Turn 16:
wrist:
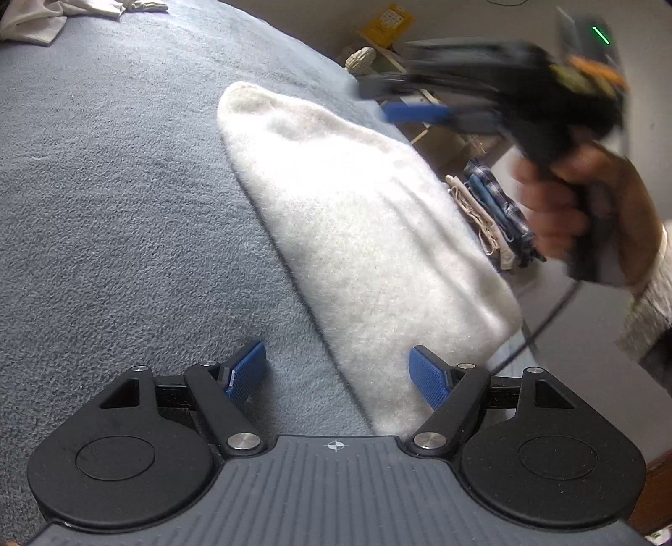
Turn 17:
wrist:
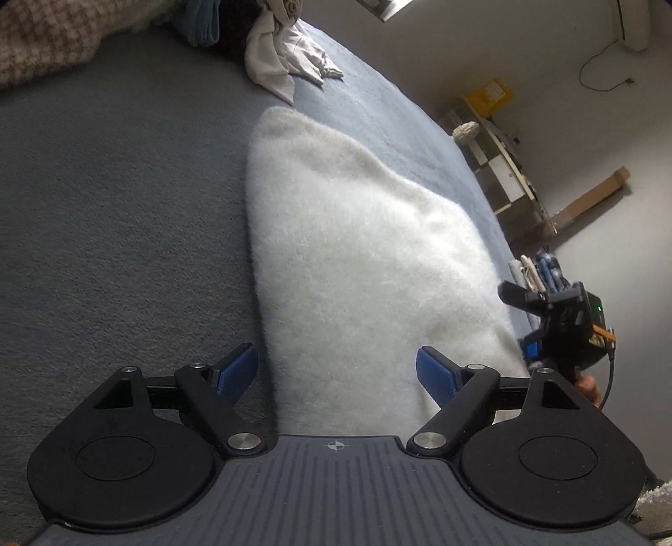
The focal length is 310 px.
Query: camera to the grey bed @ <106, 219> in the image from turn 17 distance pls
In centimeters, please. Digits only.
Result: 13.9
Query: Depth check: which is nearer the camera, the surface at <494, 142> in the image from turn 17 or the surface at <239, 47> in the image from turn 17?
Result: surface at <239, 47> in the image from turn 17
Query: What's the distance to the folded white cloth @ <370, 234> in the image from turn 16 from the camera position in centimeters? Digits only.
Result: 19.9
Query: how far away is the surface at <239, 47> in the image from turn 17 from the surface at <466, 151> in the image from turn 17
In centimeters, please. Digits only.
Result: 169.5
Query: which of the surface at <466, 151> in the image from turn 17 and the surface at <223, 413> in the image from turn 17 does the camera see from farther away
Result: surface at <466, 151> in the image from turn 17
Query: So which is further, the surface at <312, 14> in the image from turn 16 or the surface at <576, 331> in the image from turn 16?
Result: surface at <576, 331> in the image from turn 16
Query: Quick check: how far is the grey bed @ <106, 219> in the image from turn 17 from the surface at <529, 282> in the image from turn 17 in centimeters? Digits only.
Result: 90.7
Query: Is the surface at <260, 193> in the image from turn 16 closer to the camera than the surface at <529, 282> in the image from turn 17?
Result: Yes.
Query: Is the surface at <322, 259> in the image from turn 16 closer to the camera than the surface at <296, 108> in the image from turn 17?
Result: Yes.
